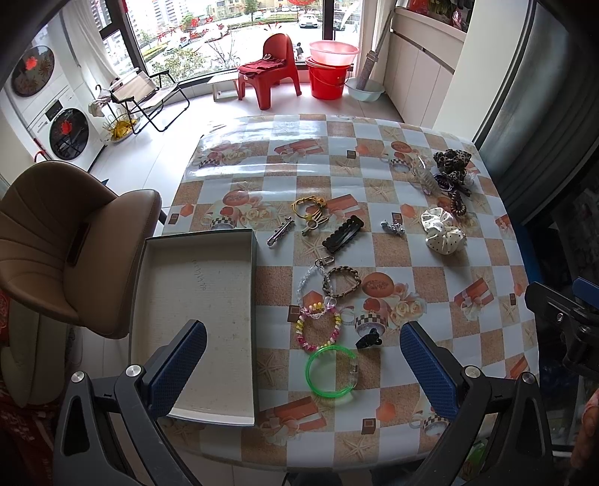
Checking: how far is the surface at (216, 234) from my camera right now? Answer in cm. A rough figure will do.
About 36 centimeters from the camera.

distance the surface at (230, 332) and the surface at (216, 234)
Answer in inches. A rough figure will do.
Approximately 6 inches.

